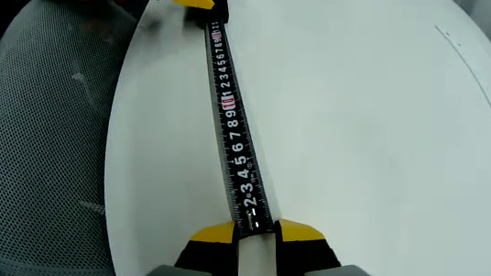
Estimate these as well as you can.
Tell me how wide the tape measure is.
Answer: Best guess: 2.5 cm.
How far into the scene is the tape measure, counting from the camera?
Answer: Around 12.2 cm.
